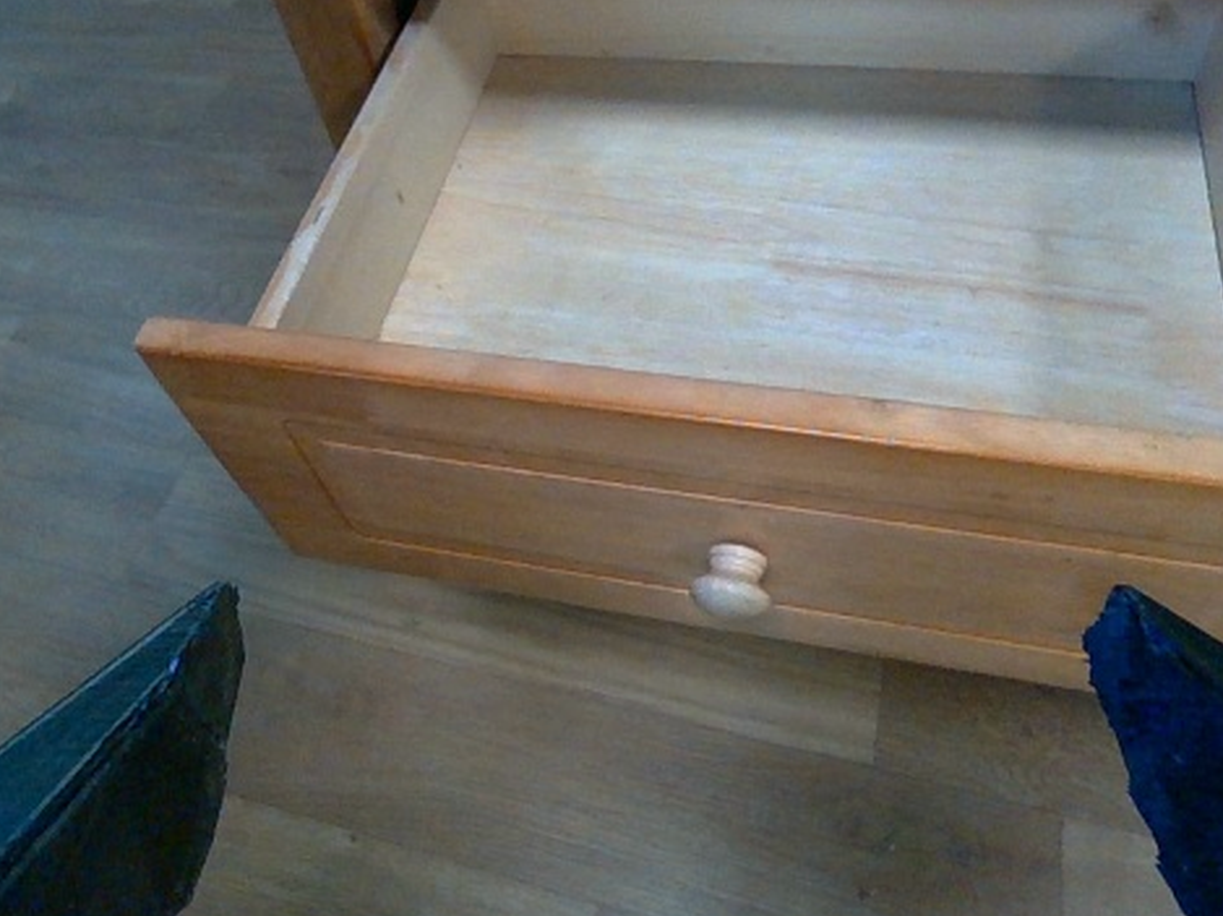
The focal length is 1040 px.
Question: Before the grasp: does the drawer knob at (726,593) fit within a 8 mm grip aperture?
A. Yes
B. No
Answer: B.

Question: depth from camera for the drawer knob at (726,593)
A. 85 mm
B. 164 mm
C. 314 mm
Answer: C.

